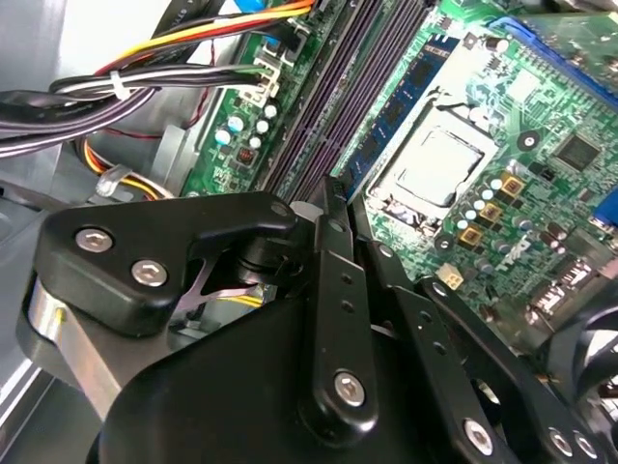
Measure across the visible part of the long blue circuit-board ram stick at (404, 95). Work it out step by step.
Real span ≈ 6.8 cm
Edge pixels: (345, 184), (445, 36)
Apparent span = sqrt((445 - 345)^2 + (184 - 36)^2) = 179 px
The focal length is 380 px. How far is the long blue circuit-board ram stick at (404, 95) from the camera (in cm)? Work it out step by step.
Depth = focal length * real span / apparent span = 380 * 6.8 / 179 = 14.4 cm
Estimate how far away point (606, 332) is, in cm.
19.2
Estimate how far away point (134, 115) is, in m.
0.209
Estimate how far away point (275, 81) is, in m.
0.173
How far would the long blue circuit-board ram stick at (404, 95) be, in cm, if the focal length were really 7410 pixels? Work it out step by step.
Depth = focal length * real span / apparent span = 7410 * 6.8 / 179 = 281.5 cm
